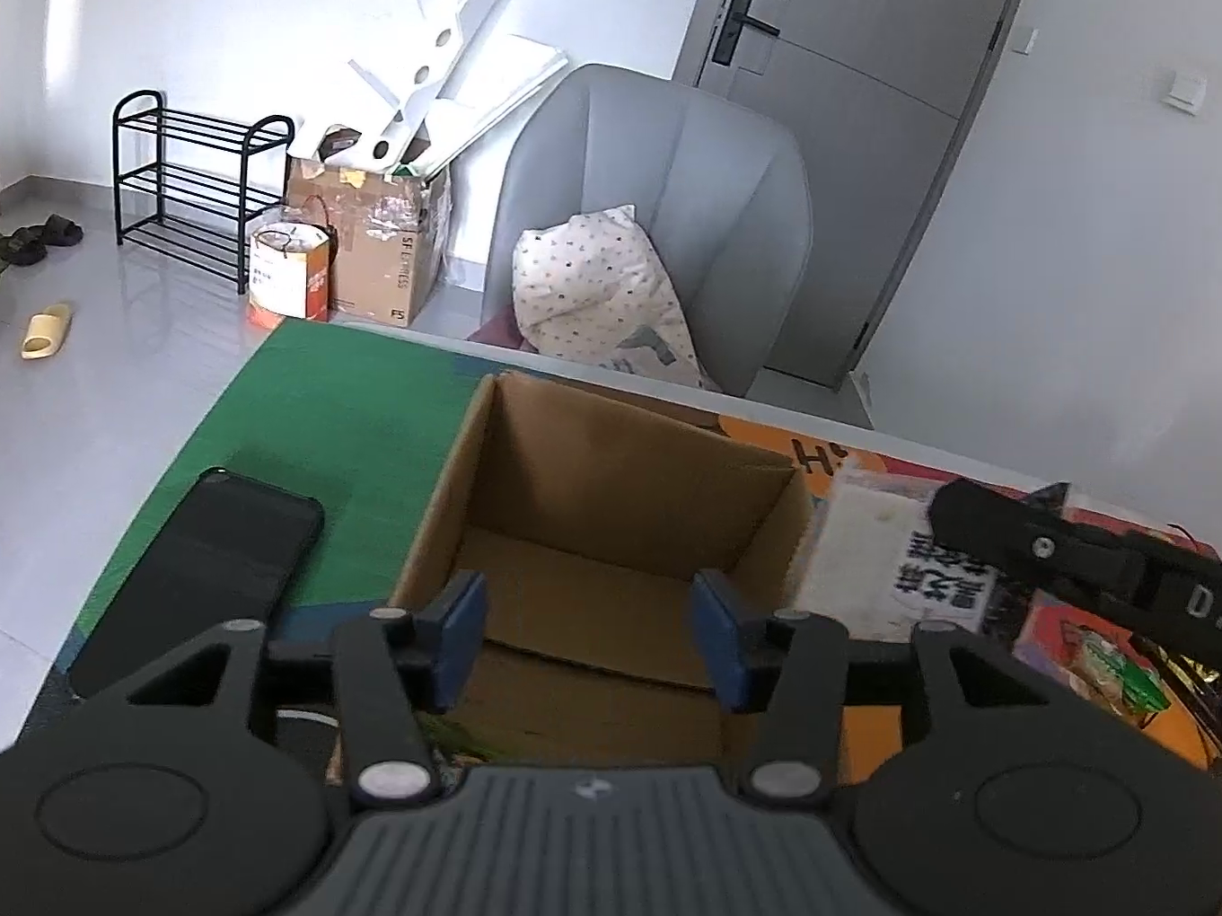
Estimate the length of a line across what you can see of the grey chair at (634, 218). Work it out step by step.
Real span ≈ 45.8 cm
Edge pixels: (502, 181), (805, 267)
Span in pixels = sqrt((805 - 502)^2 + (267 - 181)^2) = 315 px
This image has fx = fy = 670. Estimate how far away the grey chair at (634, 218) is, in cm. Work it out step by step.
Depth = focal length * real span / span in pixels = 670 * 45.8 / 315 = 97.4 cm
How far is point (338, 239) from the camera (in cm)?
162.2
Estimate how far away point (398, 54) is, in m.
1.614
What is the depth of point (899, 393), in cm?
180.6
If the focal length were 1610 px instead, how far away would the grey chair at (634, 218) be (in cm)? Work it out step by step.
Depth = focal length * real span / span in pixels = 1610 * 45.8 / 315 = 234.1 cm
